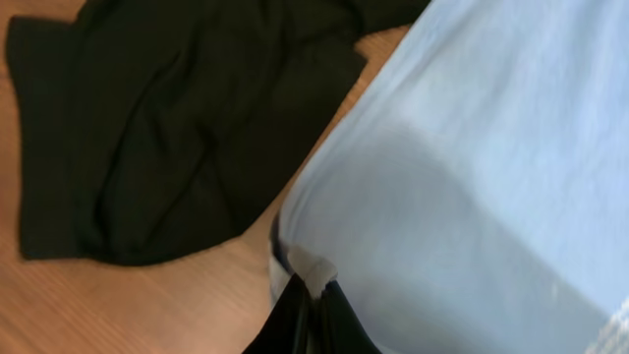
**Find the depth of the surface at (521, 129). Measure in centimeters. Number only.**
23.5

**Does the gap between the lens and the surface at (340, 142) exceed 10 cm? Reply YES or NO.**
YES

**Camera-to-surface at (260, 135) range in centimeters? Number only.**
25.0

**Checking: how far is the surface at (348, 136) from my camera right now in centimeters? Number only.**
25.0

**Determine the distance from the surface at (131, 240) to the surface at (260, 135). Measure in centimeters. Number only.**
14.1

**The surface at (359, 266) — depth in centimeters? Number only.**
25.2

